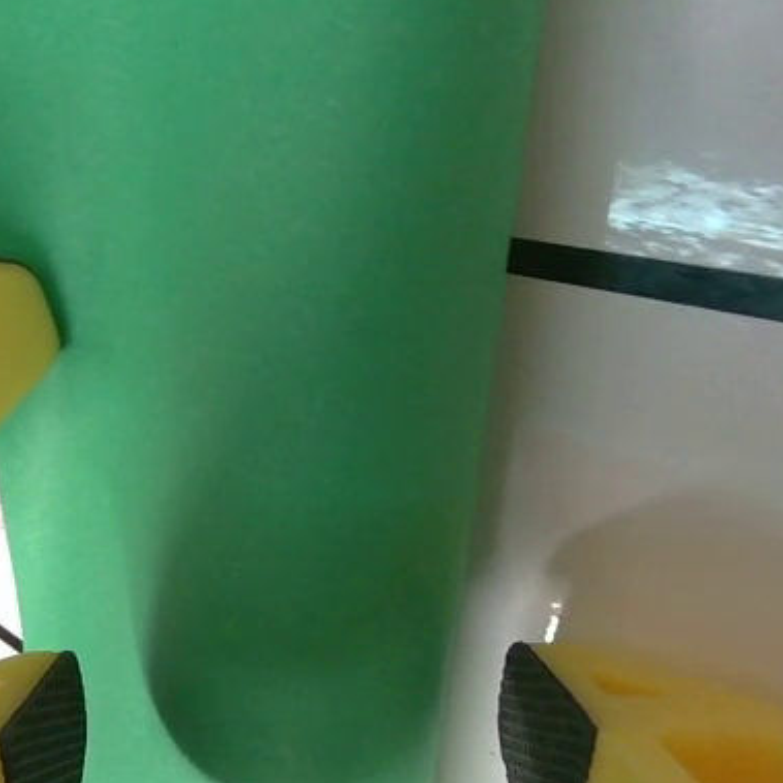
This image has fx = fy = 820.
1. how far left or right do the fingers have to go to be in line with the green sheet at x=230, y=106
left 0.7 centimetres
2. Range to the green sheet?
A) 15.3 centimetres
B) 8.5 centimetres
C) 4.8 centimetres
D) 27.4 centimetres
B
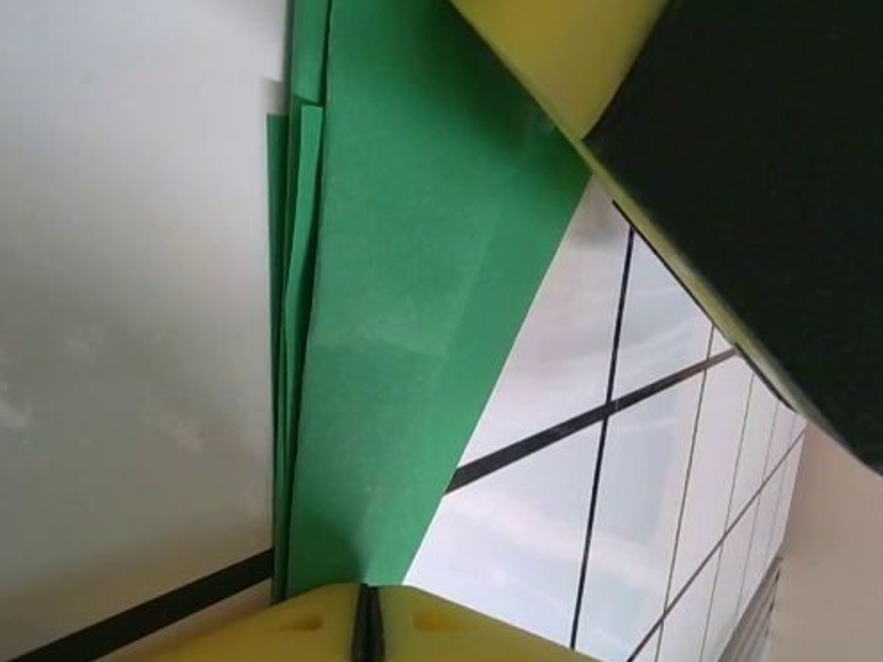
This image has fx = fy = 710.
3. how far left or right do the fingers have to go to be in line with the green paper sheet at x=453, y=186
right 1.1 centimetres
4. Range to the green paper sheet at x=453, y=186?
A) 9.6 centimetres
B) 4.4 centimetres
A
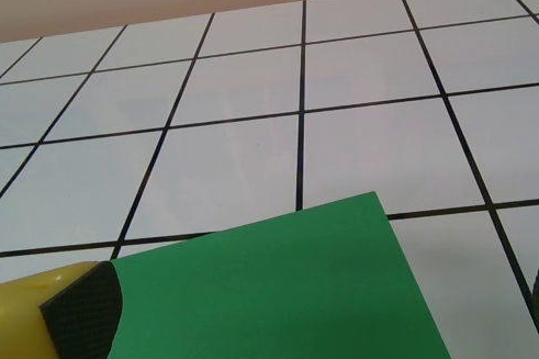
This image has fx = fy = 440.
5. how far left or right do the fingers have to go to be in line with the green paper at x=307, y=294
left 0.7 centimetres
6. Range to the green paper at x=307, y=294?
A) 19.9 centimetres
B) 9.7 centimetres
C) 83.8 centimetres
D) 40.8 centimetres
A
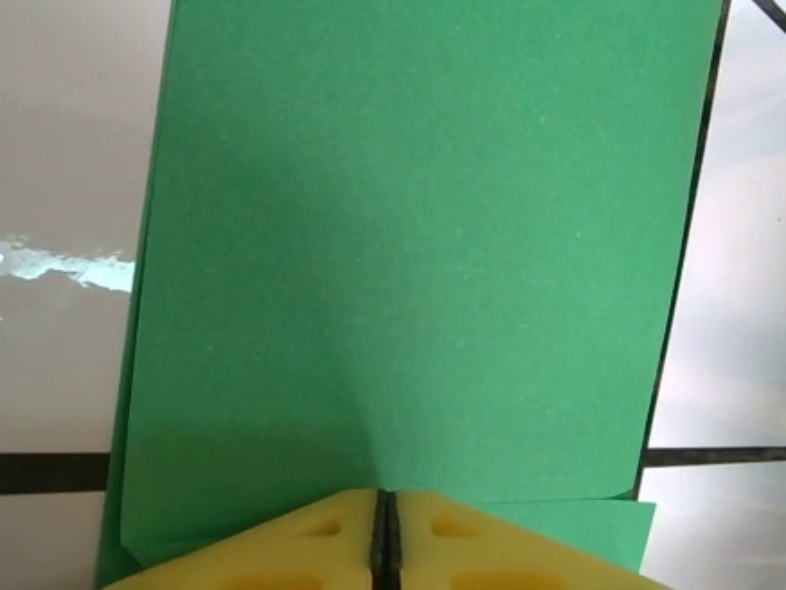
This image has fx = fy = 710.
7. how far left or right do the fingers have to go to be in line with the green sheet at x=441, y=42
right 0.7 centimetres
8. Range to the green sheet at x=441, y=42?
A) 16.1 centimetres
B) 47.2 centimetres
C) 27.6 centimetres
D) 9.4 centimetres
D
